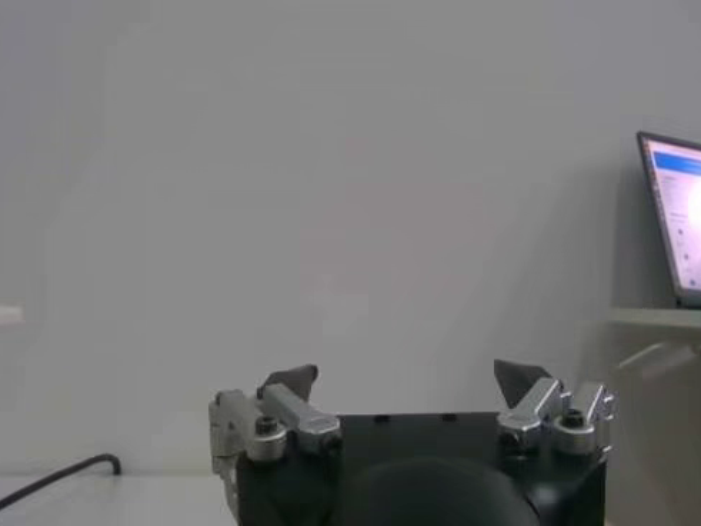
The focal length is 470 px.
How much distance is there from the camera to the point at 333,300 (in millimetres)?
570

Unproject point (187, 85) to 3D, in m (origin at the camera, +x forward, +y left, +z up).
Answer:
(0.558, 0.184, 0.202)

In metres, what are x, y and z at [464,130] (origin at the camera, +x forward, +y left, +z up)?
(0.606, -0.150, 0.172)

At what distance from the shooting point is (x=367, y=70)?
1.941ft

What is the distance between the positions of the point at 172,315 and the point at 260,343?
0.10 metres

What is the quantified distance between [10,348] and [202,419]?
20.9cm

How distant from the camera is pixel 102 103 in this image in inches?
21.34

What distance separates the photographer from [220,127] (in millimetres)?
561

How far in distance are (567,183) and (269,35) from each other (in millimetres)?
427

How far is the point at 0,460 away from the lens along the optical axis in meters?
0.51

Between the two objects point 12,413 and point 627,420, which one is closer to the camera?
point 12,413

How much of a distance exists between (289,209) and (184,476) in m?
0.32

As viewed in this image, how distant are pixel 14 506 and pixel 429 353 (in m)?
0.43

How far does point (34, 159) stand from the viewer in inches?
20.85

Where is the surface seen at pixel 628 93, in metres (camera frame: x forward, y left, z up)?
(0.641, -0.399, 0.243)

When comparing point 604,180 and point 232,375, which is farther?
point 604,180

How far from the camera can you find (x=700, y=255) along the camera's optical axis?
545mm

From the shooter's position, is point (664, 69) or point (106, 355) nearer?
point (106, 355)

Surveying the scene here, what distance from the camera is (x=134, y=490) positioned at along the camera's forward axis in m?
0.48

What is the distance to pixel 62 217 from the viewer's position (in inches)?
20.95

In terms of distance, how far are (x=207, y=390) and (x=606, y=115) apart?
0.64 meters
